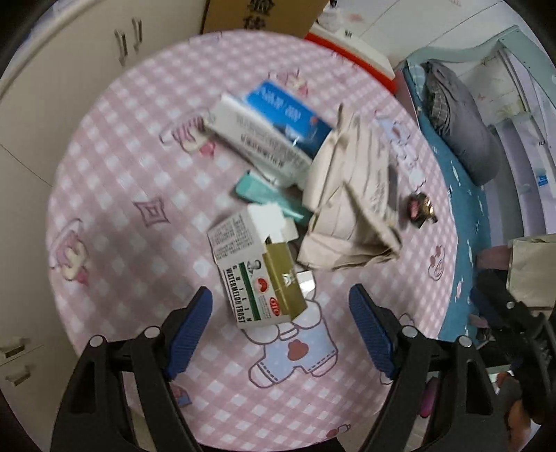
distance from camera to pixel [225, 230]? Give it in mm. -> 144
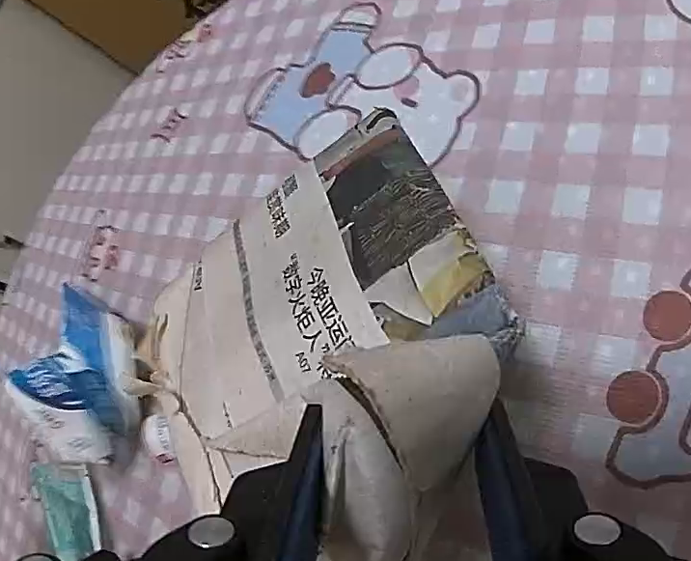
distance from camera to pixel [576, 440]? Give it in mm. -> 159
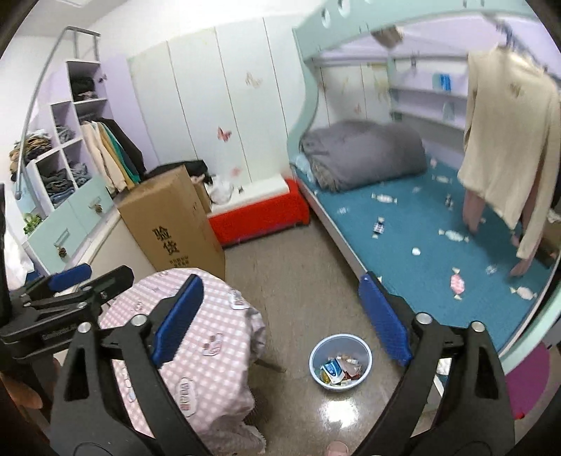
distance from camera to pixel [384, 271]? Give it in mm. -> 798
